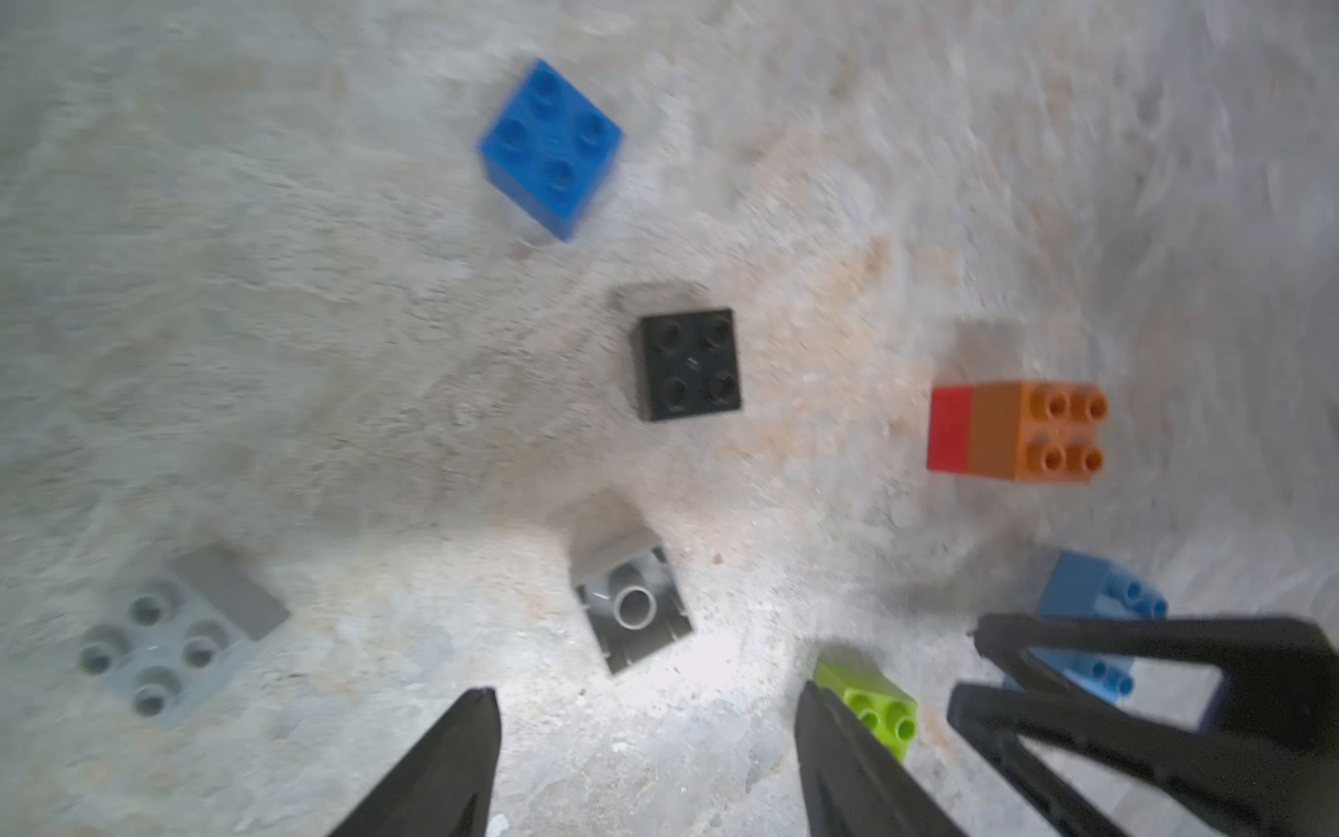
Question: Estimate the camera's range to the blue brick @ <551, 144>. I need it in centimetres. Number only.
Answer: 13.5

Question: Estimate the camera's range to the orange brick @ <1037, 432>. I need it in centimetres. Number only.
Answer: 14.9

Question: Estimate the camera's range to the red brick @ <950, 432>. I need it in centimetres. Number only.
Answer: 17.3

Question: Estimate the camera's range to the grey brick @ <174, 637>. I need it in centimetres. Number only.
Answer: 12.1

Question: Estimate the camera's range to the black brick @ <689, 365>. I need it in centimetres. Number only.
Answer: 14.5

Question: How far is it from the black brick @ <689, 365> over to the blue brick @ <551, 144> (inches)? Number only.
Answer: 2.8

